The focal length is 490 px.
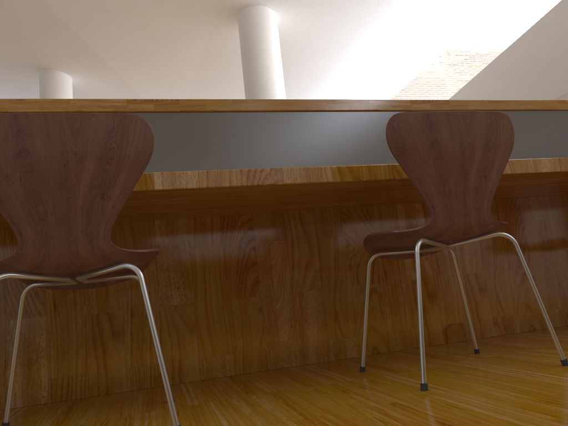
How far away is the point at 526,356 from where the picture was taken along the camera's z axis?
1.45 m

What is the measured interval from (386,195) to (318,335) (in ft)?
1.84

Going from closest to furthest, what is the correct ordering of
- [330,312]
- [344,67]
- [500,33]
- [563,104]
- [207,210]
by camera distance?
1. [207,210]
2. [330,312]
3. [563,104]
4. [500,33]
5. [344,67]

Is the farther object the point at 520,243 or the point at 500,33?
the point at 500,33

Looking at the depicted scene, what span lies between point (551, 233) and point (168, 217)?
1.62m

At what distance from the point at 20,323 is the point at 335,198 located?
100cm

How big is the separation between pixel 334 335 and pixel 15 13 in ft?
18.1

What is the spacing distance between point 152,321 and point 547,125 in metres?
2.06

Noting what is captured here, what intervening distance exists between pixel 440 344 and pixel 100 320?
4.11ft

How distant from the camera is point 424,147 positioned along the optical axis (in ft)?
4.18

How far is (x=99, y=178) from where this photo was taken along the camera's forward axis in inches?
41.7

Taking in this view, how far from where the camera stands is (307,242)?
184cm

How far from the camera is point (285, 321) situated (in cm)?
177

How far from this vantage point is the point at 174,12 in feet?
17.5

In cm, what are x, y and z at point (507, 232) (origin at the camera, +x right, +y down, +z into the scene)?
(94, 8, 208)

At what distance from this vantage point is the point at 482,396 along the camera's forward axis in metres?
1.03

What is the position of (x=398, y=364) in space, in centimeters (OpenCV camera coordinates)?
(36, 48, 156)

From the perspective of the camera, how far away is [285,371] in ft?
5.44

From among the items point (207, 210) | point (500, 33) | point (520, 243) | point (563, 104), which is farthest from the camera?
point (500, 33)

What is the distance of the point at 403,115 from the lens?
1273 mm

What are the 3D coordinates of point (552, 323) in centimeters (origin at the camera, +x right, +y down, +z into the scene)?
(112, 46, 205)

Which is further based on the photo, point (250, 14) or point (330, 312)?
point (250, 14)

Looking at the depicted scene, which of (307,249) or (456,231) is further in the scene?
(307,249)
